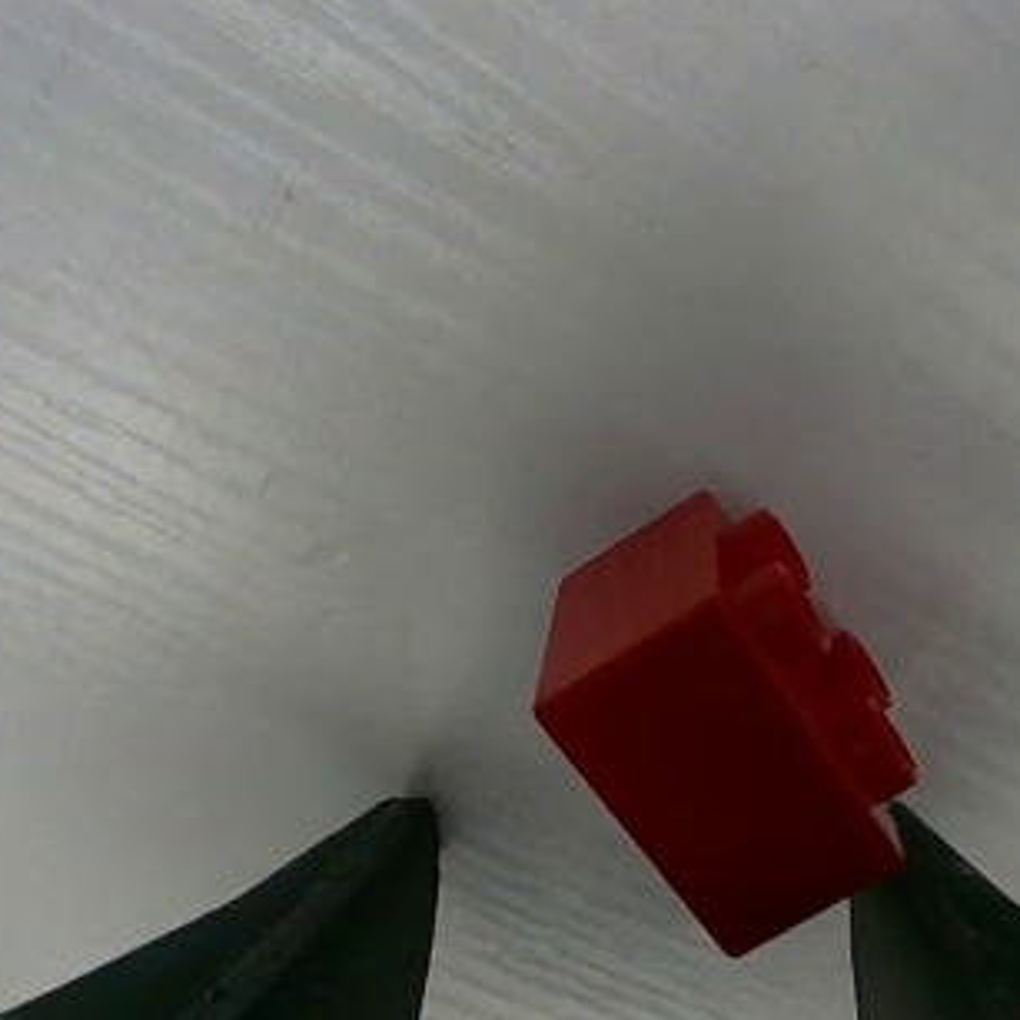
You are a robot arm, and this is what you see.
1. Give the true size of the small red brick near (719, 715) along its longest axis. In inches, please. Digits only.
1.6
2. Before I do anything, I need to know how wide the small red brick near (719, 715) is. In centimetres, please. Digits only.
2.7
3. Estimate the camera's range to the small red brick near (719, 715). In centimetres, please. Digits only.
10.9
